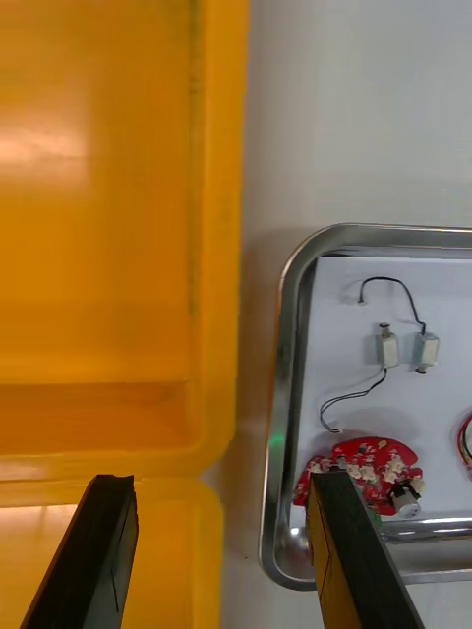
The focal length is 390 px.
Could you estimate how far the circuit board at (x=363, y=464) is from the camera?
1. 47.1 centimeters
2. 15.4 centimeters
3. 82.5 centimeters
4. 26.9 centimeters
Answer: 4
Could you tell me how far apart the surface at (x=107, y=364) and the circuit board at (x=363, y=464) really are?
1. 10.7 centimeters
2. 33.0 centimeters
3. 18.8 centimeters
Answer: 3
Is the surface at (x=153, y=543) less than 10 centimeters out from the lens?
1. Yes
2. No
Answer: 2
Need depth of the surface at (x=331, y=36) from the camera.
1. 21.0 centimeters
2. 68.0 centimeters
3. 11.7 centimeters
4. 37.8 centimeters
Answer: 1
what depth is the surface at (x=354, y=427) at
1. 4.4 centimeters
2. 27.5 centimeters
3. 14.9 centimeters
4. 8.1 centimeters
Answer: 2
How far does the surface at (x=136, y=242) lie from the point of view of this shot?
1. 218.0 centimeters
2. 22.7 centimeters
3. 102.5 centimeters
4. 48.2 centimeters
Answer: 2
